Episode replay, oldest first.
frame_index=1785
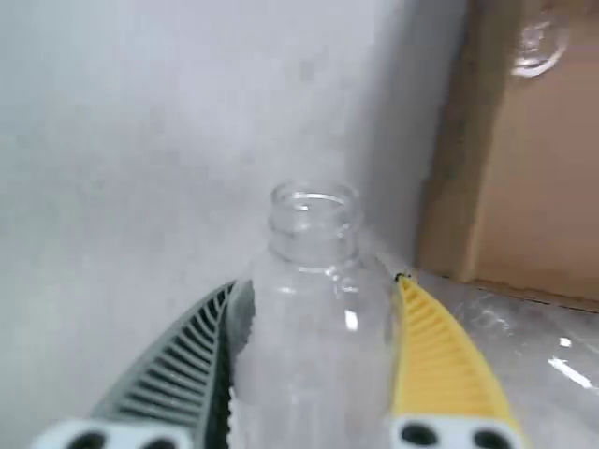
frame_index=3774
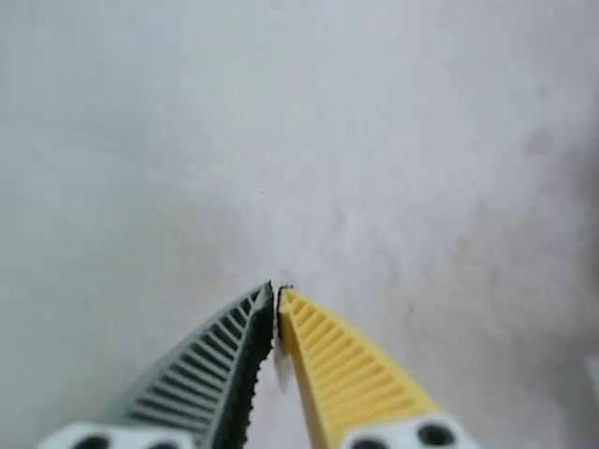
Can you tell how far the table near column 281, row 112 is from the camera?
24.5 cm
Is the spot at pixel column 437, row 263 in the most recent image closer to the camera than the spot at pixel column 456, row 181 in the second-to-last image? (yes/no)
no
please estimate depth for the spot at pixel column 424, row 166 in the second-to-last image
20.2 cm
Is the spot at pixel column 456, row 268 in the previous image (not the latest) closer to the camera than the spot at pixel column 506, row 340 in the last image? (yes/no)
yes
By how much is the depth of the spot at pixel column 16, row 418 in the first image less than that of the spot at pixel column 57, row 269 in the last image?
4.6 cm
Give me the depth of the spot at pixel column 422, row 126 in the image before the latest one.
20.2 cm
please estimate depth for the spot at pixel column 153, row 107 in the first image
19.5 cm
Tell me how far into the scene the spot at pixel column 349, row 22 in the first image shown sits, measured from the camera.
20.2 cm
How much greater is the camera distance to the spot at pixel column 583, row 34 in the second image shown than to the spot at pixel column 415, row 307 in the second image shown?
3.6 cm
